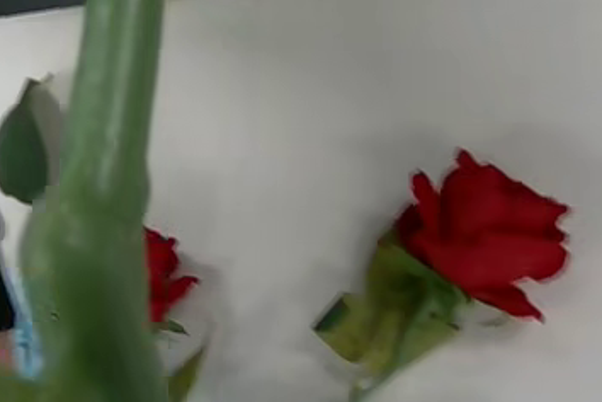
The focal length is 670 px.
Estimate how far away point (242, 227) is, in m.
0.438
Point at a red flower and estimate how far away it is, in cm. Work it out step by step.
Location: (483, 232)
Edges: (415, 197), (560, 270)
Apparent size = √((560 − 415)² + (270 − 197)²) = 162 px
True size ≈ 7.6 cm
Distance = focal length × true size / apparent size = 670 × 7.6 / 162 = 31.4 cm
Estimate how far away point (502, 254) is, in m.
0.320
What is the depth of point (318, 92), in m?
0.453
